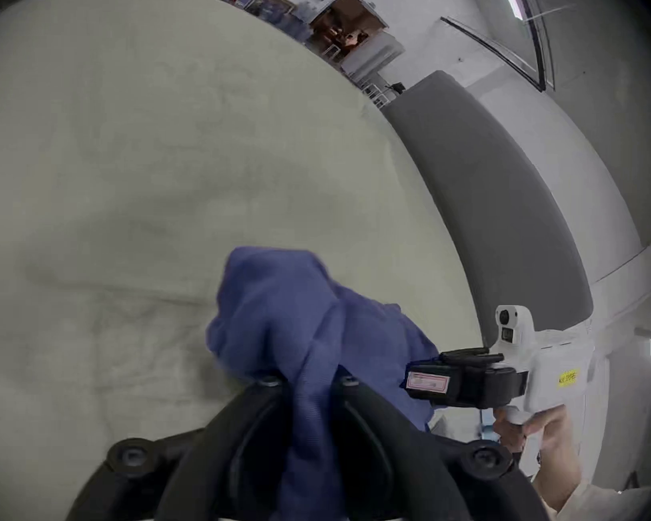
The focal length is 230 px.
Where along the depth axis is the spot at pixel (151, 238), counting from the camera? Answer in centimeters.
12cm.
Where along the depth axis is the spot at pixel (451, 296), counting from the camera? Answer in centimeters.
55cm.
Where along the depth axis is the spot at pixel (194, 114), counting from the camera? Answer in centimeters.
18cm.
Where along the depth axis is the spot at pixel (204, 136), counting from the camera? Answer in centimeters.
18cm.
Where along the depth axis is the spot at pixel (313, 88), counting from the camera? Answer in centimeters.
48cm.
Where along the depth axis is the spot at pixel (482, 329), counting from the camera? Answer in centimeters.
74cm.
